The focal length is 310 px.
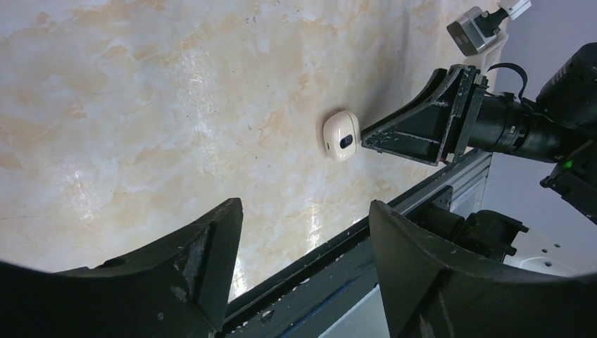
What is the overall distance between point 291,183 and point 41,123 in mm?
209

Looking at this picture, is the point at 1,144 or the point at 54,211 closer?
the point at 1,144

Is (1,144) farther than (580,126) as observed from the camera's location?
No

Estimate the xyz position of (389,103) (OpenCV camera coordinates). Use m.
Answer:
(0.114, -0.086, 0.400)

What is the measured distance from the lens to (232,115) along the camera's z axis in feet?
0.84

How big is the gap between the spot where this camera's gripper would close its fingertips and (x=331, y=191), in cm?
22.8

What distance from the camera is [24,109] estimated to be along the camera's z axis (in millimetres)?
171

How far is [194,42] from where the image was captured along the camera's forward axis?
220mm

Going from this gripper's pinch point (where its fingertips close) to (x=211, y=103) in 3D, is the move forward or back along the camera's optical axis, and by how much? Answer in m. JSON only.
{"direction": "forward", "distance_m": 0.092}

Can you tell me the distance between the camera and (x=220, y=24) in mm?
228

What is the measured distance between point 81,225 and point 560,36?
2.606ft

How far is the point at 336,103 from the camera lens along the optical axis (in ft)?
1.10

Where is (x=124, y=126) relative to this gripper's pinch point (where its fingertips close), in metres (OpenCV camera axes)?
(-0.122, -0.048, 0.057)

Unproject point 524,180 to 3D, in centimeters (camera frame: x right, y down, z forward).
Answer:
(51.8, 2.7, 70.5)

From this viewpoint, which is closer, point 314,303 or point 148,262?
point 148,262

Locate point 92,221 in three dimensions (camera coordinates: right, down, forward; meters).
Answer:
(-0.147, 0.037, 0.210)

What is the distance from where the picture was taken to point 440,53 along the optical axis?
17.60 inches

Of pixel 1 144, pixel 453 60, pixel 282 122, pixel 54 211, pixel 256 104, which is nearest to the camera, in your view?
pixel 1 144

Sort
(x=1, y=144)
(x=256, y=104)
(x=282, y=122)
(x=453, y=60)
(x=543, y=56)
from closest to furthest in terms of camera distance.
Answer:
(x=1, y=144), (x=256, y=104), (x=282, y=122), (x=453, y=60), (x=543, y=56)

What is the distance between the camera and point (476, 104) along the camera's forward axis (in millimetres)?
292

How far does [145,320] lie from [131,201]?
185 millimetres

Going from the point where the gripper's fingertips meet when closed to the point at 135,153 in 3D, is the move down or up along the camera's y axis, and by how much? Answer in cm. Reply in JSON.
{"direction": "up", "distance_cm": 3.1}

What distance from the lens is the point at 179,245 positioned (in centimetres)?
8.9

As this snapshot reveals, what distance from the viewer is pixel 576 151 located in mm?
292

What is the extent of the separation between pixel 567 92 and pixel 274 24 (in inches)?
10.37

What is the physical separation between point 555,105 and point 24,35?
15.79 inches

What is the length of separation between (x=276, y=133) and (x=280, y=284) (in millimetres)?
188
